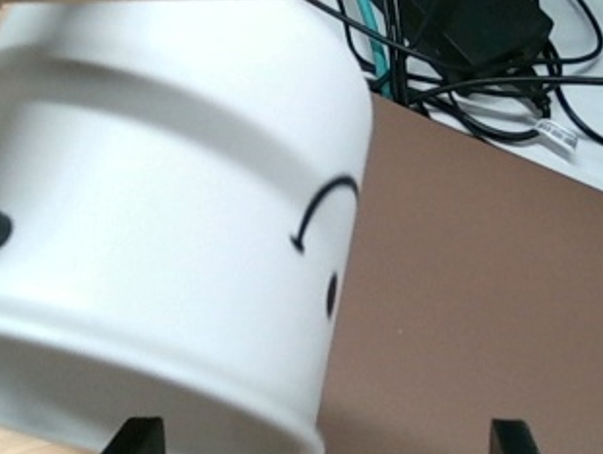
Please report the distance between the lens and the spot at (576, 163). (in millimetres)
504 mm
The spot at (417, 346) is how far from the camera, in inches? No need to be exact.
17 in
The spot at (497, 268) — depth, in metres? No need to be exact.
0.45 m
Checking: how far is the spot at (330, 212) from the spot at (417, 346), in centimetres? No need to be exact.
29 cm
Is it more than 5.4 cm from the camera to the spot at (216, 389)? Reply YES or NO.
YES
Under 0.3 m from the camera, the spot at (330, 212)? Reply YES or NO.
YES
